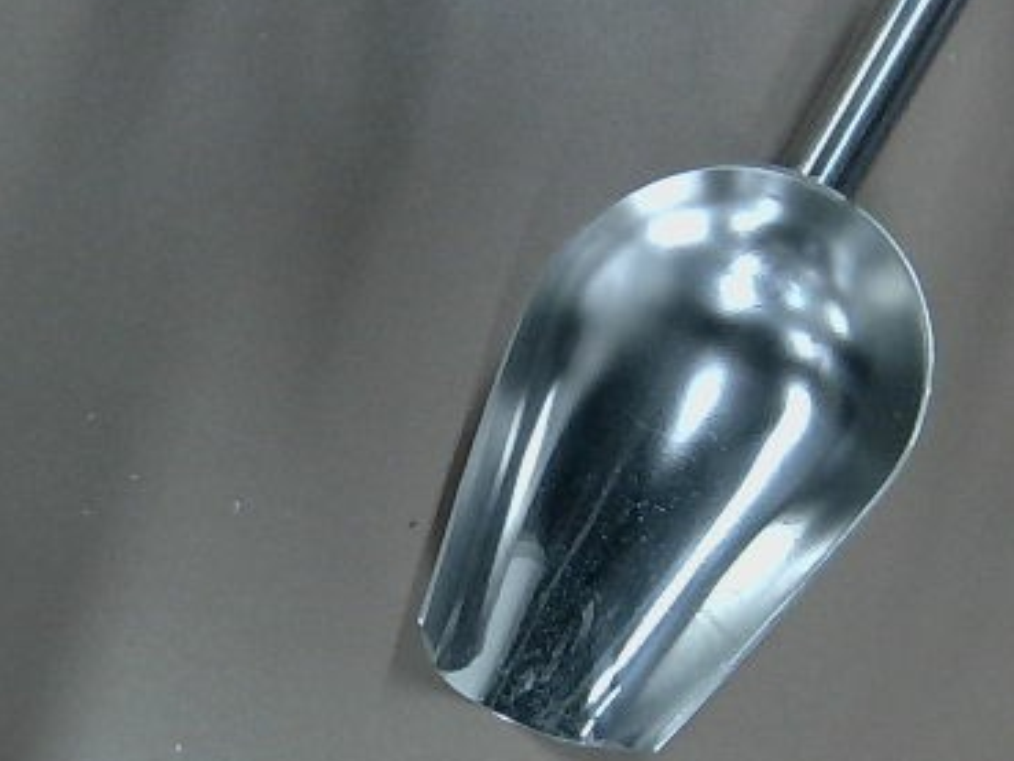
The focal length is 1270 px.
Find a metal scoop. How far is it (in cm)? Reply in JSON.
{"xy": [713, 385], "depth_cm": 30.7}
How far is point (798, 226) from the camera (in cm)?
29.2
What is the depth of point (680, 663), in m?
0.312
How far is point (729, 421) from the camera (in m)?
0.308
